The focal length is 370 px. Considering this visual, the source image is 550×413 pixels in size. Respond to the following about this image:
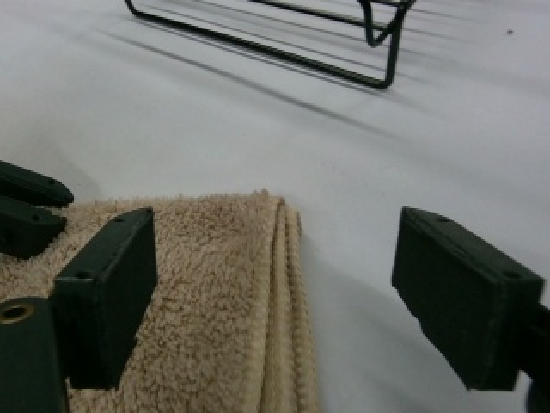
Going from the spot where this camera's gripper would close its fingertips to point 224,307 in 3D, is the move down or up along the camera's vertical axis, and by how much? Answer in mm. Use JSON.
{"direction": "down", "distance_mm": 26}

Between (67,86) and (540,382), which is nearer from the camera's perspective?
(540,382)

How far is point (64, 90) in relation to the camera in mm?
228

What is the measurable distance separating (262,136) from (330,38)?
81mm

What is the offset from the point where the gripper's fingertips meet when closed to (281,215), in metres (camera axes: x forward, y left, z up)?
(0.024, -0.003, 0.003)

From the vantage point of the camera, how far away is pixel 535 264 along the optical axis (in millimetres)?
133

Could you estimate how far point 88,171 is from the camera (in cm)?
18.5

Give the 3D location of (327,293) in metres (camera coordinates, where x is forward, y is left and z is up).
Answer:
(0.136, -0.018, -0.031)

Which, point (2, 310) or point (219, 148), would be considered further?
point (219, 148)

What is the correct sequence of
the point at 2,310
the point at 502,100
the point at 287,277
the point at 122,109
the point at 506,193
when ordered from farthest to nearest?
the point at 122,109 > the point at 502,100 > the point at 506,193 > the point at 287,277 > the point at 2,310

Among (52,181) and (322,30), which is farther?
(322,30)

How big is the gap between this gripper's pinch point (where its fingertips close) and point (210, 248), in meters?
0.033

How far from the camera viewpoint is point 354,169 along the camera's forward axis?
16.4 cm

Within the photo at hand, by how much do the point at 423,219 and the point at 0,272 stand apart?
0.505 feet

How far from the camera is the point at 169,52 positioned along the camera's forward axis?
23.3 centimetres

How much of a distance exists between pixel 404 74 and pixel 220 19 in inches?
5.02

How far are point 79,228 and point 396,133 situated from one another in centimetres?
14.3

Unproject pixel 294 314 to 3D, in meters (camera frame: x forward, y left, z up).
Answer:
(0.122, -0.006, -0.035)

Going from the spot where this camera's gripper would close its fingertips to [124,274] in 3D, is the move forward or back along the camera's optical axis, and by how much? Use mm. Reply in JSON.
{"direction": "back", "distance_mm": 40}

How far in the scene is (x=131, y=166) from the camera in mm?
183

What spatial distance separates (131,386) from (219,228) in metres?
0.060

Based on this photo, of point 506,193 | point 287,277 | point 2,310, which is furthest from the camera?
point 506,193

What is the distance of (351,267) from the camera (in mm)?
140

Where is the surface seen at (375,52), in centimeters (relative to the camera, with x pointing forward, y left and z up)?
(20.4, -5.3, 8.2)

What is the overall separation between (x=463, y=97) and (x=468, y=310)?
0.448 feet

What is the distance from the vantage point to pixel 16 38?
0.906 ft

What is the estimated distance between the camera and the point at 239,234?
13.6cm
